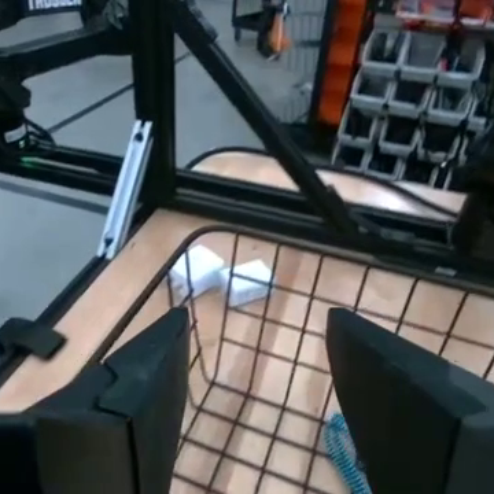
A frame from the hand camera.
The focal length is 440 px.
whats the distance gripper tips -> the white plug block at pixel (205, 265)
Use m. A rough figure will do. Return JSON.
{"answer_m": 0.33}
